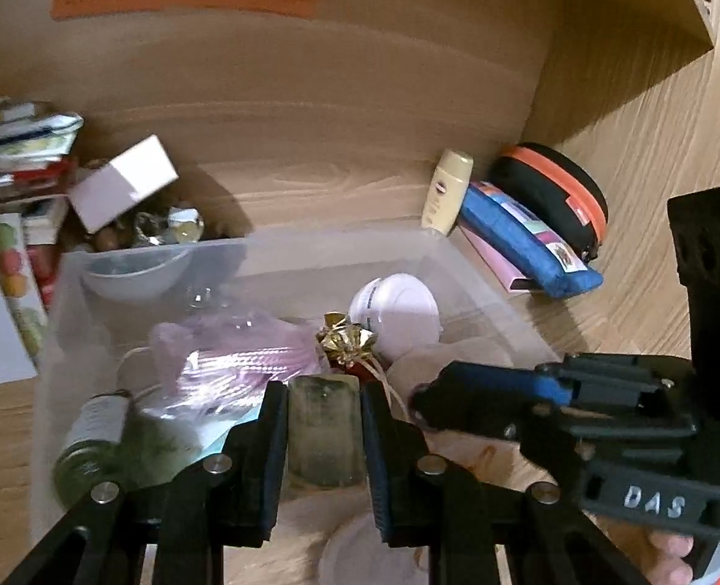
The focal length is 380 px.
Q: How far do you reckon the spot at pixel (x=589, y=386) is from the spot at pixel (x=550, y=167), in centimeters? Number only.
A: 30.6
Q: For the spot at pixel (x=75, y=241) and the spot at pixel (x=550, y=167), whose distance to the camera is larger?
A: spot at pixel (x=550, y=167)
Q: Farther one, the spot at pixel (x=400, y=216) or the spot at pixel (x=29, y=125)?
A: spot at pixel (x=400, y=216)
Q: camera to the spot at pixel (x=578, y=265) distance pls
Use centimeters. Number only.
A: 35.2
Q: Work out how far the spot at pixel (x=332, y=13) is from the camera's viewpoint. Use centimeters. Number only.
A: 25.1
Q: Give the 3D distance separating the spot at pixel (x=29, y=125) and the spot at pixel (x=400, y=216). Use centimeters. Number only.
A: 37.9
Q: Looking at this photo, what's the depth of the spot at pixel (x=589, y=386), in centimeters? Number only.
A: 13.7
